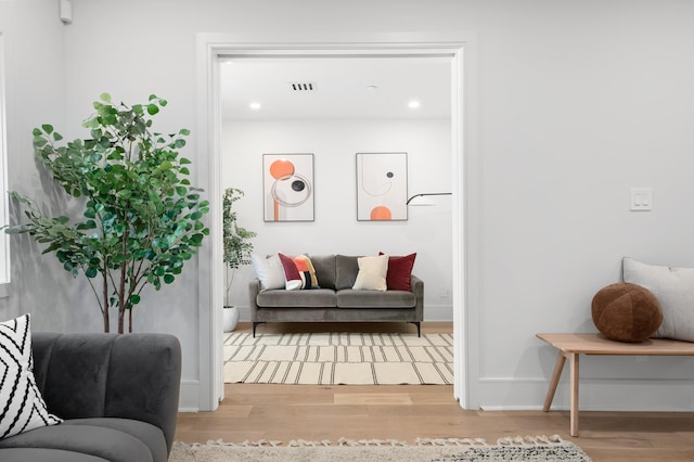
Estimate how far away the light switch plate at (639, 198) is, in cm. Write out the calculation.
Edge pixels: (641, 187), (641, 211)
True size: about 13.9 cm
Size in pixels = 211 - 187 = 24 px
Focal length: about 480 px
Depth = focal length * true size / size in pixels = 480 * 13.9 / 24 = 278.0 cm
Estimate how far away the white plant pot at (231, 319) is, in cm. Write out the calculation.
Edge pixels: (230, 305), (230, 332)
True size: about 29.3 cm
Size in pixels = 332 - 305 = 27 px
Depth = focal length * true size / size in pixels = 480 * 29.3 / 27 = 520.9 cm
